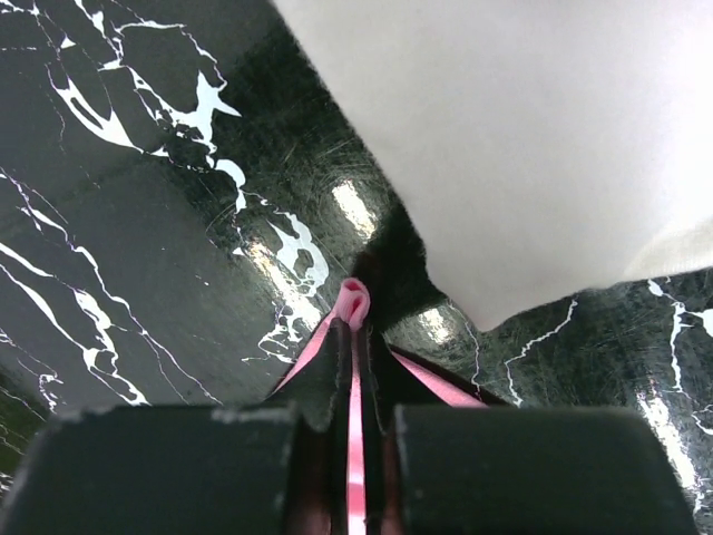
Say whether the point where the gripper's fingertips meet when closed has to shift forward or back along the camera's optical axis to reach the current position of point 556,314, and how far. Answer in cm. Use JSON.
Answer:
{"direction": "back", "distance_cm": 1.9}

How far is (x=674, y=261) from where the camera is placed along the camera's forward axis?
0.087 m

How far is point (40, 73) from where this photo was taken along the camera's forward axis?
12.8cm

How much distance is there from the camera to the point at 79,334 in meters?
0.196

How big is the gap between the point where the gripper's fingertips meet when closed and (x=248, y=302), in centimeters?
4.1

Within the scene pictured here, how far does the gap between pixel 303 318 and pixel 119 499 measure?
0.127 m

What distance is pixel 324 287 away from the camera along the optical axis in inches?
5.75

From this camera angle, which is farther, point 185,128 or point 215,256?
point 215,256

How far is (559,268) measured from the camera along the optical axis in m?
0.087

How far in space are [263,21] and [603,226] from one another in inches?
3.56

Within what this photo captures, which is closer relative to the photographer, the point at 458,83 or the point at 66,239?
the point at 458,83

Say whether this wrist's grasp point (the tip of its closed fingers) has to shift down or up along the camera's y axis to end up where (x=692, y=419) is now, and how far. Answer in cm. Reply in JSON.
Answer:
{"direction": "down", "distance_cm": 2.8}

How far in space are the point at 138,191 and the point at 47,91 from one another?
0.037 metres

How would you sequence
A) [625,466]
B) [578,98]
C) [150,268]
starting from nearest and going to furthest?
[625,466]
[578,98]
[150,268]

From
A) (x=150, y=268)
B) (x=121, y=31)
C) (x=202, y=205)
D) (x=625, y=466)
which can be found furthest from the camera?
(x=150, y=268)

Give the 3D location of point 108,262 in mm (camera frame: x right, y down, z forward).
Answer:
(-97, -4, 166)

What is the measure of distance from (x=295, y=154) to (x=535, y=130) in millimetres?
69

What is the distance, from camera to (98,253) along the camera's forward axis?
164 mm

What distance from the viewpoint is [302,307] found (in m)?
0.153

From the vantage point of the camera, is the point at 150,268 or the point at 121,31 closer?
the point at 121,31

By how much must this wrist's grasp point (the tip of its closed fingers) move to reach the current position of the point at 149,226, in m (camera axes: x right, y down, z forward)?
(-0.072, -0.035, 0.001)

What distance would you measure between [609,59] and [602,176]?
19 mm

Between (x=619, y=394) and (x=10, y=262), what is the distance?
0.782 feet

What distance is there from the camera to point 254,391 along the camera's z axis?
0.187 meters

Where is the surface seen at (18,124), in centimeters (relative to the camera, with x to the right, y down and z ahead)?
(-11.2, -4.8, 14.0)

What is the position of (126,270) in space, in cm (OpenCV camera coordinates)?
(-9.0, -0.1, 16.6)

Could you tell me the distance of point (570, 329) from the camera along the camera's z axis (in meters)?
0.132
